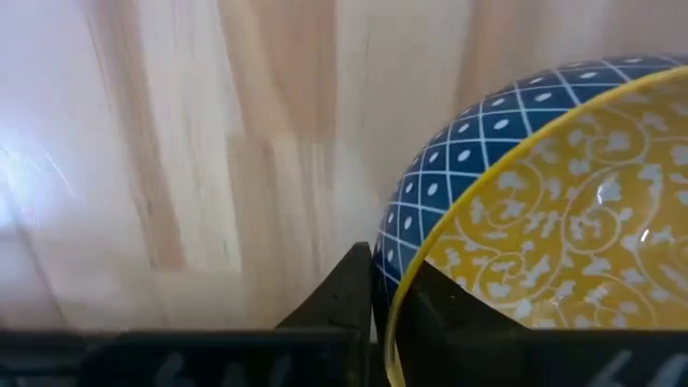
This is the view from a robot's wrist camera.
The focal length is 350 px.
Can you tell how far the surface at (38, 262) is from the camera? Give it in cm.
17.2
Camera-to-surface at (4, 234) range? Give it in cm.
16.4
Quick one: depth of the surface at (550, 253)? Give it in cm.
13.1
